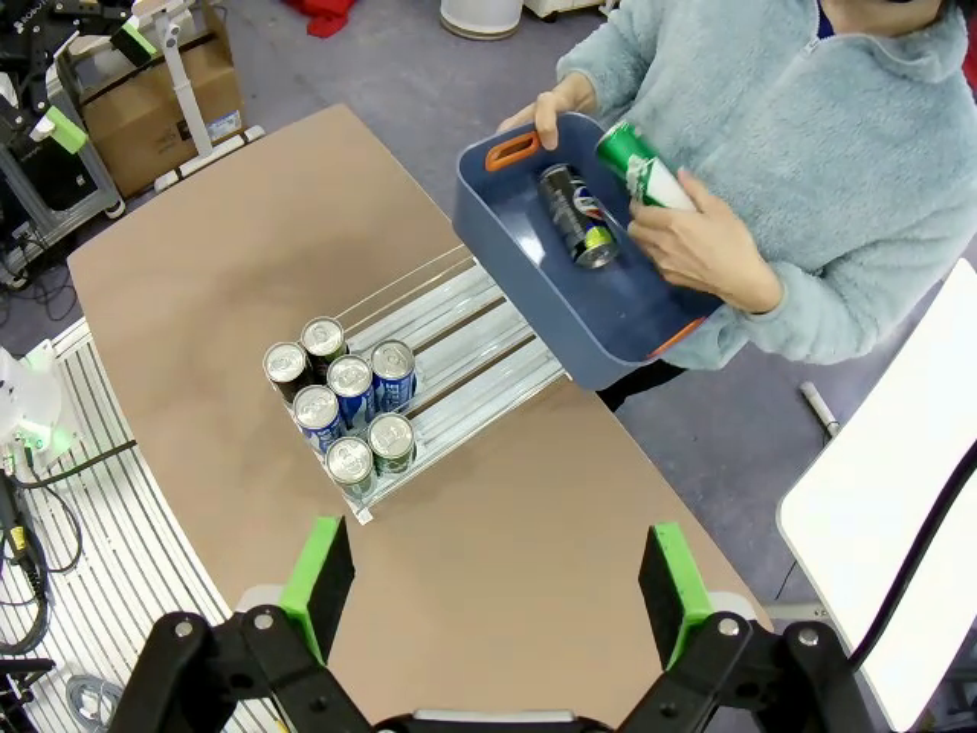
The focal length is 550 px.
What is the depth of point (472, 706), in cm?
62.7
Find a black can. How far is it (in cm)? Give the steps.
Location: (574, 213)
Edges: (557, 226), (597, 206)
Apparent size = √((597 - 557)² + (226 - 206)²) = 45 px
True size ≈ 5.2 cm
Depth = focal length · true size / apparent size = 550 · 5.2 / 45 = 63.6 cm
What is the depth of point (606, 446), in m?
0.776
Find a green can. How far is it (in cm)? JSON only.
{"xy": [626, 153], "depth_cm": 58.3}
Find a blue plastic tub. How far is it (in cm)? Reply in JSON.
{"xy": [608, 319], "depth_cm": 64.1}
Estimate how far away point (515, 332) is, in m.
0.812
